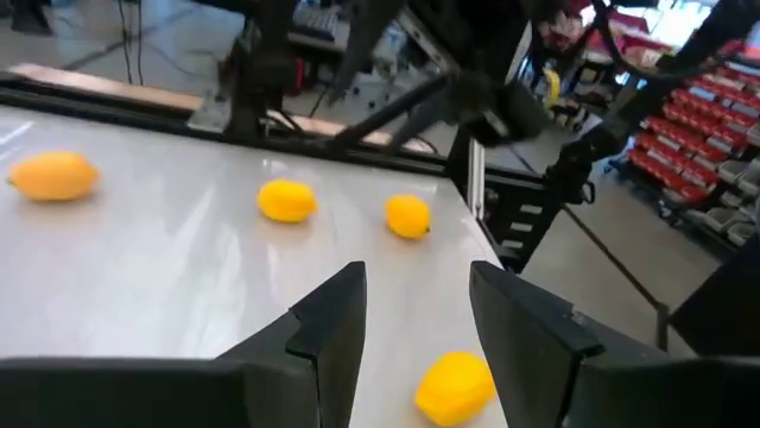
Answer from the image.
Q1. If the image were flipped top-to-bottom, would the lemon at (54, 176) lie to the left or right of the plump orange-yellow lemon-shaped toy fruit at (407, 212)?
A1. left

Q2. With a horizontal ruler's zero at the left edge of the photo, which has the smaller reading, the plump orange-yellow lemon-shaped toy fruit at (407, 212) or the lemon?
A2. the lemon

